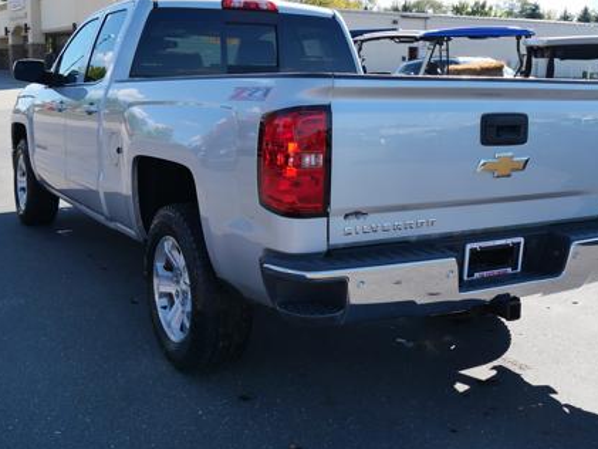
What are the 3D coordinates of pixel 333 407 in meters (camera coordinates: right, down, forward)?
(0.17, 0.91, 3.65)

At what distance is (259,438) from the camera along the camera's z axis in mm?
3333

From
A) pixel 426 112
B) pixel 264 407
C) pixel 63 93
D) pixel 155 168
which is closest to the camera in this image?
pixel 426 112

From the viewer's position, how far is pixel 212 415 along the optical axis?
11.5 ft

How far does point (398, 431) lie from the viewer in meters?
3.42

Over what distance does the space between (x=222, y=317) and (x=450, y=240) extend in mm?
1186

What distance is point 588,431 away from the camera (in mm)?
3482

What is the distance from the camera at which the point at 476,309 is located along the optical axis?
3.48 m

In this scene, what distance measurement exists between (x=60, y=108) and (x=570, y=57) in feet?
22.7

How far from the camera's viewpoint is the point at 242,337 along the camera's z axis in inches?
147

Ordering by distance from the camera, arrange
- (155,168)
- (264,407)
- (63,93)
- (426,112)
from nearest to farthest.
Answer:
(426,112), (264,407), (155,168), (63,93)

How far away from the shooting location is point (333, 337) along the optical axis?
4.53 meters

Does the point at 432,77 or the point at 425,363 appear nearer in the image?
the point at 432,77

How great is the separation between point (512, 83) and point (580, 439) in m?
1.68

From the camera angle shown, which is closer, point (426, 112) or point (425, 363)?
point (426, 112)

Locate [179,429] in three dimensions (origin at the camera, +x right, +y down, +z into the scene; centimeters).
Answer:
(-55, 94, 338)

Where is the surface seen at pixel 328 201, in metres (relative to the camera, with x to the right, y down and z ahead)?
(0.12, -0.10, 2.91)

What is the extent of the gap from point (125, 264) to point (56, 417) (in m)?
2.56

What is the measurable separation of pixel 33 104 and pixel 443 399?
182 inches

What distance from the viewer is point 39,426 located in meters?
3.37

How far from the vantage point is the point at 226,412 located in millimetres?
3546

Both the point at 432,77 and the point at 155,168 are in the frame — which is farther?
the point at 155,168

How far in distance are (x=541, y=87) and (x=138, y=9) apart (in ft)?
8.92
